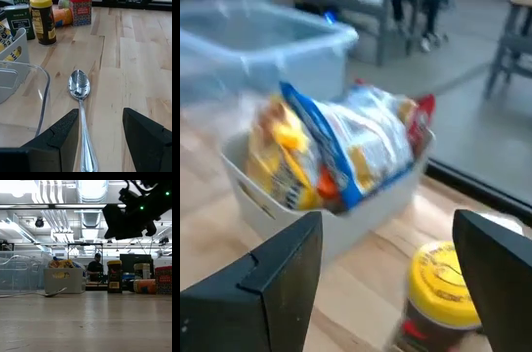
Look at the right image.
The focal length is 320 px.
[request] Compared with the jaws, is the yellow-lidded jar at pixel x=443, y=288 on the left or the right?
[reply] Right.
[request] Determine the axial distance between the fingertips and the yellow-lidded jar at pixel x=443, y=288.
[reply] 38mm.
